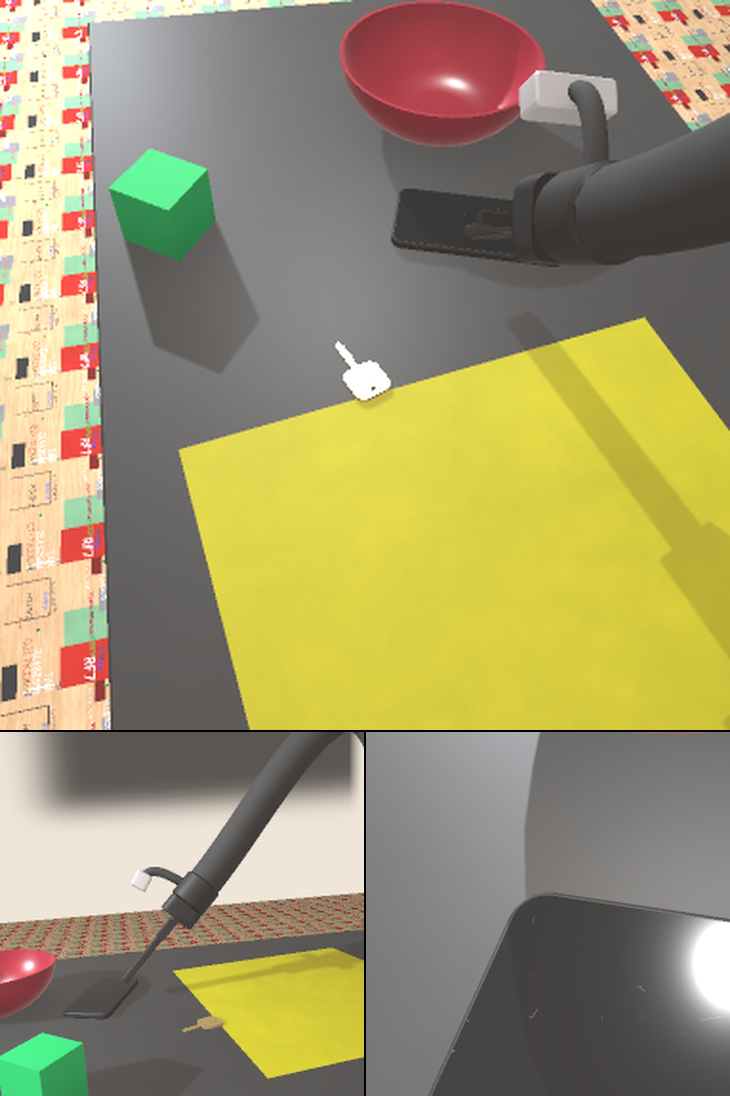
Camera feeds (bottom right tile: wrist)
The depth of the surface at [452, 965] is 20.3 cm.
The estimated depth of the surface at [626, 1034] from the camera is 16.7 cm.
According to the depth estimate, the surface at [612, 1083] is 16.1 cm from the camera.
